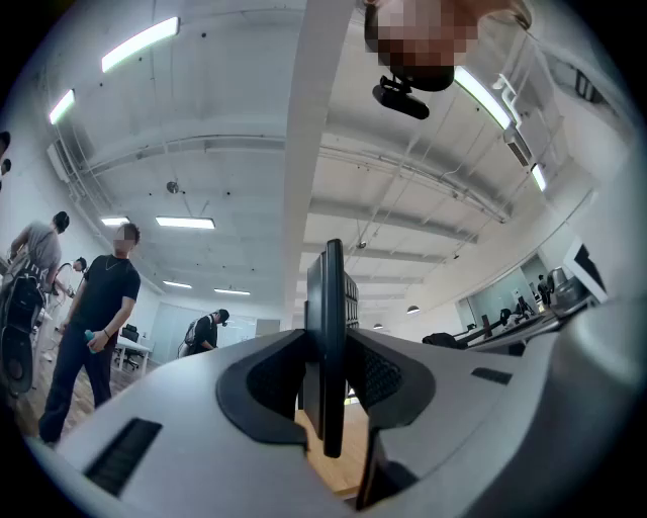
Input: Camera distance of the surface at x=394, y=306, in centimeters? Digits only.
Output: 748.8
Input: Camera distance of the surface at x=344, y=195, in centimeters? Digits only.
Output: 288.8
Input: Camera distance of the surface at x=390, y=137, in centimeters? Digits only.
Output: 178.2
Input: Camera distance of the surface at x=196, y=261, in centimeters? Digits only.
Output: 453.3
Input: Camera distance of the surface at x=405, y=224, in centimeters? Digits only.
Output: 341.6
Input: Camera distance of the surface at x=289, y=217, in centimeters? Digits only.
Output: 126.8
